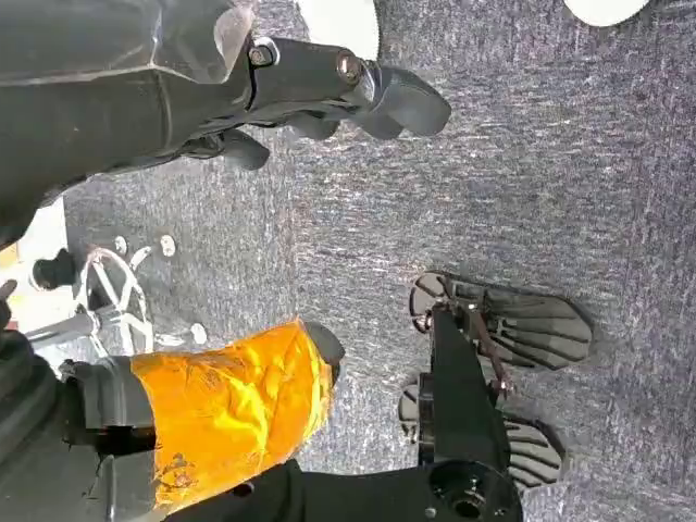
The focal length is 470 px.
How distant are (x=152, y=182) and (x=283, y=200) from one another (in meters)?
0.391

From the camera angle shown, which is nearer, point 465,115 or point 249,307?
point 465,115

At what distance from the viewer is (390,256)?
0.733 metres

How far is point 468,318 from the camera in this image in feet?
2.049

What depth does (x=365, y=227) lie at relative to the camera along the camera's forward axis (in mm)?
751

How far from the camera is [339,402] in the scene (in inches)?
33.38

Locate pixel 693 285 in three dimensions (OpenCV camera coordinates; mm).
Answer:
(369, 26, 524)

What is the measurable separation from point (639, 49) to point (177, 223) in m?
0.852

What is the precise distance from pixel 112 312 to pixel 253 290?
396 millimetres

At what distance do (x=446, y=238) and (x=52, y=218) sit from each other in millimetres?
1153

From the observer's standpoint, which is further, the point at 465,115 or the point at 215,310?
the point at 215,310

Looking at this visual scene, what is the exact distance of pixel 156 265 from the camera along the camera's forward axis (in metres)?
1.086

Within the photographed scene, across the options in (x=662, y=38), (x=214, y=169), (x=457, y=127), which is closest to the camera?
(x=662, y=38)

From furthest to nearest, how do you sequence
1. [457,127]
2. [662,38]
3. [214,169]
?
1. [214,169]
2. [457,127]
3. [662,38]

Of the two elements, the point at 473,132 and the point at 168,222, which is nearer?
the point at 473,132

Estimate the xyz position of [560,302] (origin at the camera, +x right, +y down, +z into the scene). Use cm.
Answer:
(26.0, 5.1, 59.4)

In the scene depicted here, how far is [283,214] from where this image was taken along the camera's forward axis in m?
0.843

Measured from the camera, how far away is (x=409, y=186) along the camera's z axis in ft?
2.284

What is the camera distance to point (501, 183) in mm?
622

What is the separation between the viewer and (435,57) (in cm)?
64.5

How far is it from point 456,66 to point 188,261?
0.671 m

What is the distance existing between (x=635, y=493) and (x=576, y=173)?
0.398m

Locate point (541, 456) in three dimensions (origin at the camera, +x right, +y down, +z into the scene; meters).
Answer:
(0.257, 0.261, 0.642)
